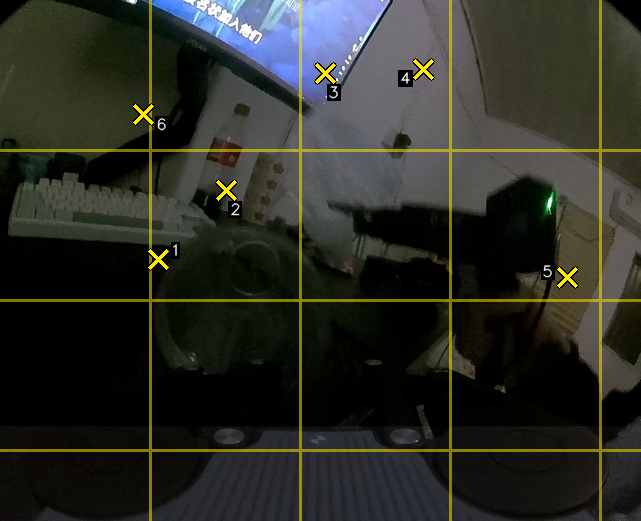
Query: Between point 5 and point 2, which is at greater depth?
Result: point 5
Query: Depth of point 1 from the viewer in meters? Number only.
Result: 0.290
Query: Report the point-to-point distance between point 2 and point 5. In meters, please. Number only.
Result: 2.780
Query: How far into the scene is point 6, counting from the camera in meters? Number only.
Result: 0.463
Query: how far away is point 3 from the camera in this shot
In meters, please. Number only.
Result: 0.458
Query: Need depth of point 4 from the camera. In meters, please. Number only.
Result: 1.137
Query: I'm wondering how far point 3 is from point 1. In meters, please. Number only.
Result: 0.413
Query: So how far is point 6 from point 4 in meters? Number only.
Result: 1.226
